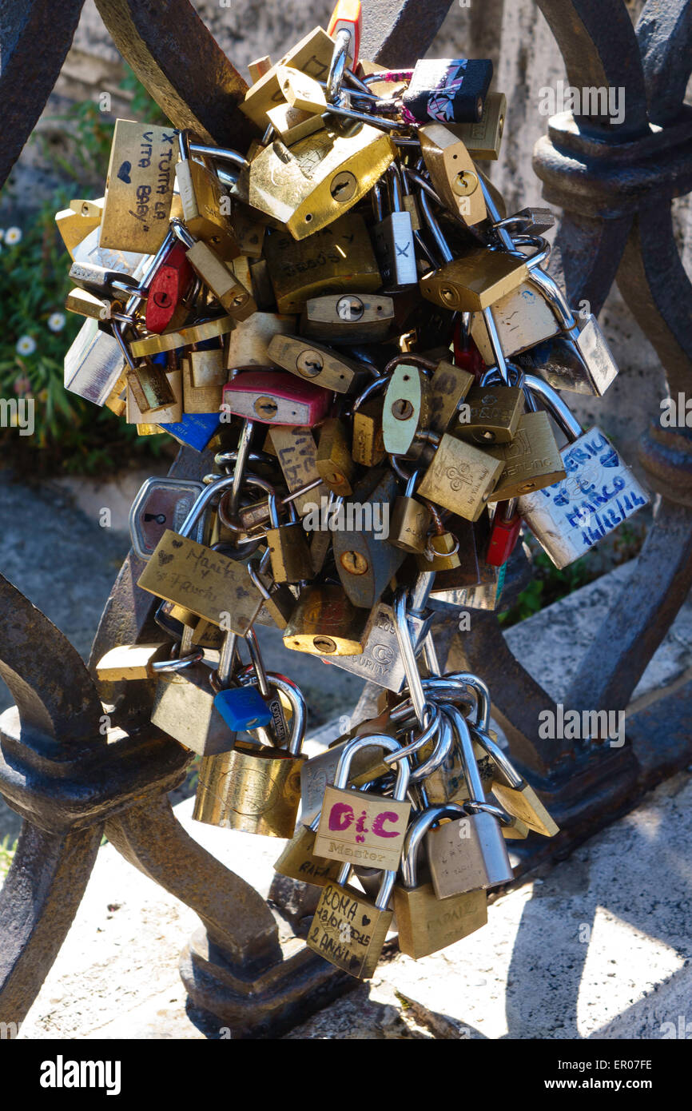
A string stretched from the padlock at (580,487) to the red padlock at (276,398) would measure 14.6 centimetres.
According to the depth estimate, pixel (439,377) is 68.9 centimetres from the camera.
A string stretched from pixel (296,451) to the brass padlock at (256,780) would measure 15.4 centimetres.
